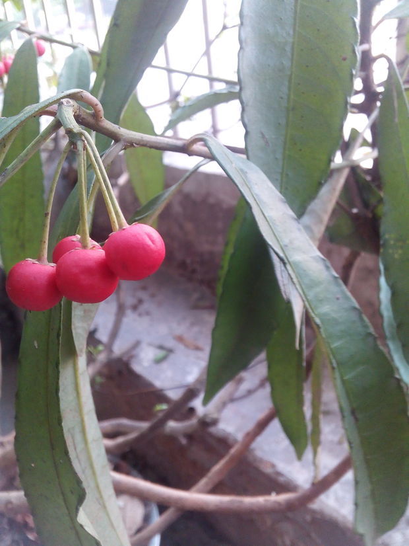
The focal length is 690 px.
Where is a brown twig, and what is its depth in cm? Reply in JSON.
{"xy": [227, 500], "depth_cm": 16.2}
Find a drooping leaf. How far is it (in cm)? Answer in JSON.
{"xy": [47, 437], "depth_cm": 10.2}
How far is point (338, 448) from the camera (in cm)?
20.4
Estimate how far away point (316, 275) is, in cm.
8.6
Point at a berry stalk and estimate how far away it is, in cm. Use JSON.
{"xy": [49, 207], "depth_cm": 8.9}
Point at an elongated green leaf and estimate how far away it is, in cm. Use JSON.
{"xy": [87, 428], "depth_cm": 11.0}
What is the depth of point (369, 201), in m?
0.151
